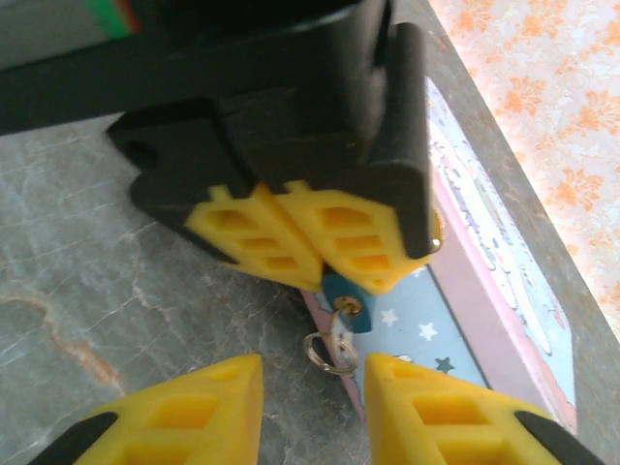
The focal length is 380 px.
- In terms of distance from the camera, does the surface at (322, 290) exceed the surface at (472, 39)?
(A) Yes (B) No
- B
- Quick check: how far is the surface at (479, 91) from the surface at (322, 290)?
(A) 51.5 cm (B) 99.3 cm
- A
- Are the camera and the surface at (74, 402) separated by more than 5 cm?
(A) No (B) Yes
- B
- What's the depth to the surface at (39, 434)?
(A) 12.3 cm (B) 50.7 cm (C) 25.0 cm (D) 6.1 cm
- A
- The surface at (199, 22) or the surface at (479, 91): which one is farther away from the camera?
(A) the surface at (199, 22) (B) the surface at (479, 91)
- B
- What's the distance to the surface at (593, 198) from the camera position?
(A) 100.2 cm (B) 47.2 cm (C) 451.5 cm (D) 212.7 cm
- B
